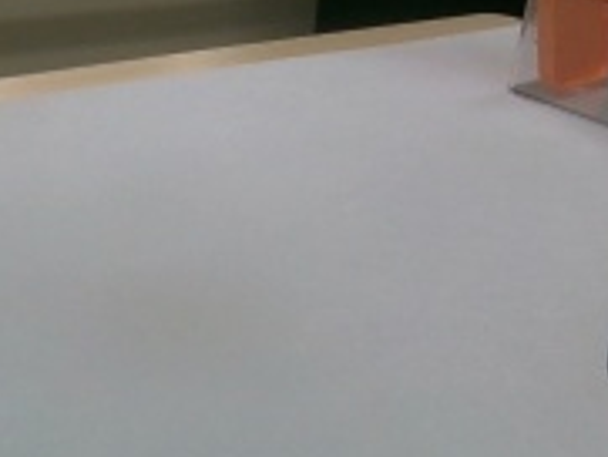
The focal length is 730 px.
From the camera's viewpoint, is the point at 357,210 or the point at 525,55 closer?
the point at 357,210

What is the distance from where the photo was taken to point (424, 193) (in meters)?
0.360

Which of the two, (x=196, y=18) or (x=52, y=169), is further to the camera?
(x=196, y=18)

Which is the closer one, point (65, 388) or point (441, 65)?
point (65, 388)

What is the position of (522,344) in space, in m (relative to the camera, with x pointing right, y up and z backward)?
(0.074, -0.040, -0.267)

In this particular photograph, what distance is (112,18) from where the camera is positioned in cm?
159.6

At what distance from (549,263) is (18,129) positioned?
26.7 cm

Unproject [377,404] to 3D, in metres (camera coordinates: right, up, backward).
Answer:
(0.022, -0.054, -0.232)

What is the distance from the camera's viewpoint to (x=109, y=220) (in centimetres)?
30.8

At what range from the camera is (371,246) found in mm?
312

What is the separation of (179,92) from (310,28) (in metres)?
1.639

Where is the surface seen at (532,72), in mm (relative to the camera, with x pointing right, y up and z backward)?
(143, 100, -484)

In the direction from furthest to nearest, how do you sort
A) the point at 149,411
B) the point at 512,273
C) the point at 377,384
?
the point at 512,273 → the point at 377,384 → the point at 149,411

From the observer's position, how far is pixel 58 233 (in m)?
0.293

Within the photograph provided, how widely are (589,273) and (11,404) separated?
22.7cm

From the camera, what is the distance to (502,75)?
1.719 ft

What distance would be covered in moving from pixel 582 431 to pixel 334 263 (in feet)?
0.348

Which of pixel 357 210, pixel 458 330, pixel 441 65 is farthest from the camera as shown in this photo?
pixel 441 65

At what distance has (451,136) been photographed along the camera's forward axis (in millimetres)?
423

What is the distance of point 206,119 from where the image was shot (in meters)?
0.410

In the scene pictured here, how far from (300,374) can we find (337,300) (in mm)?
44

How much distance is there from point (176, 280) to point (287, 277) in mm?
43

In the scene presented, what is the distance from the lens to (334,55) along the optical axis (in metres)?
0.530
